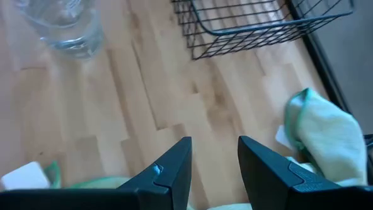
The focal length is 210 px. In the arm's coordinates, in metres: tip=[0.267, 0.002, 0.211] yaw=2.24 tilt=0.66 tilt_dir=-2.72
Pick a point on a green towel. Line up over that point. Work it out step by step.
Green towel: at (327, 136)
Going straight down, the gripper lands at: (180, 163)
Offset right in the image ≈ 0.236 m
Offset up in the image ≈ 0.044 m
Image right, in the arm's axes = (cos(yaw), sin(yaw)) = (cos(2.24), sin(2.24)) = (-0.620, 0.784)
Image up, in the arm's axes = (-sin(yaw), cos(yaw)) = (-0.784, -0.620)
Move = offset right × image right + offset up × image up = 0.236 × (-0.620, 0.784) + 0.044 × (-0.784, -0.620) = (-0.181, 0.158) m
Goal = tip + move = (0.267, 0.002) + (-0.181, 0.158) = (0.086, 0.160) m
Distance to move = √((-0.181)² + 0.158²) = 0.240 m
Already lined up (within 0.02 m)? 0.240 ≥ 0.02, so no
